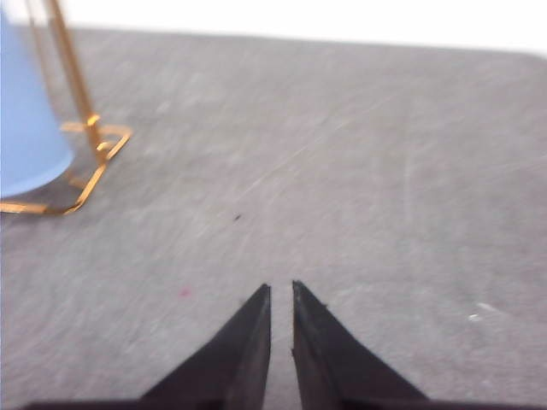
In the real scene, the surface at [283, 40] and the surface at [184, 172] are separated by 38 cm, point to point.
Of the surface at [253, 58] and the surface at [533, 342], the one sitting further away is the surface at [253, 58].
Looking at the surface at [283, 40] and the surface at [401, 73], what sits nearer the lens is the surface at [401, 73].
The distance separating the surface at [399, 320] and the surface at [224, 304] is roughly 11 cm.
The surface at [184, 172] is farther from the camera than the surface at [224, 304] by 10 cm.
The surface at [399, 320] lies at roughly 24 cm from the camera.
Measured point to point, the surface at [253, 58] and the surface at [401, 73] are 21 cm apart.
